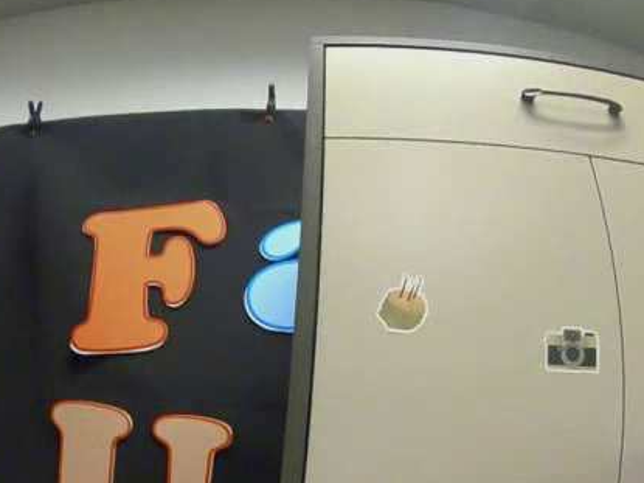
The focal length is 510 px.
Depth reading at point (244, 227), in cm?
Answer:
89.4
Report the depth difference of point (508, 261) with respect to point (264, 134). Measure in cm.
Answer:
-62.3
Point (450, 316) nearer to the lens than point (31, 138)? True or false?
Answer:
true
